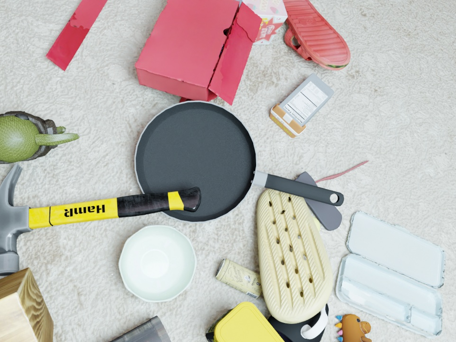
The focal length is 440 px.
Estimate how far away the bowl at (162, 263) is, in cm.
68.4
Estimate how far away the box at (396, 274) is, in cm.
80.9
